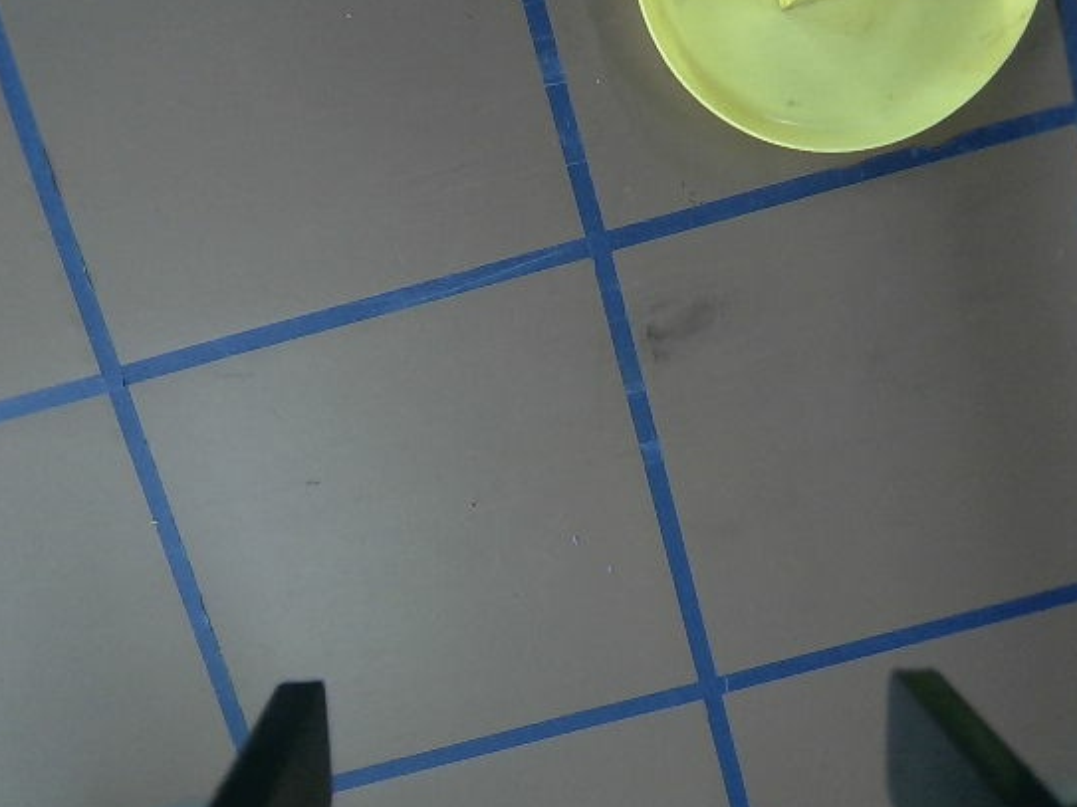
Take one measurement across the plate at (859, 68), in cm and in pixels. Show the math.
Actual size: about 17.1 cm
Edge pixels: (643, 15), (1030, 15)
Apparent size = 1030 - 643 = 387 px
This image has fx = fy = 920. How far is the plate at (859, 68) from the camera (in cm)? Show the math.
Depth = focal length * actual size / apparent size = 920 * 17.1 / 387 = 40.7 cm
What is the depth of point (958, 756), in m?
0.120
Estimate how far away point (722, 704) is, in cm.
48.2
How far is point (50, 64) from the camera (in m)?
0.421
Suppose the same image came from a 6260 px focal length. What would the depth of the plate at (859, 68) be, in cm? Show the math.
Depth = focal length * actual size / apparent size = 6260 * 17.1 / 387 = 276.6 cm
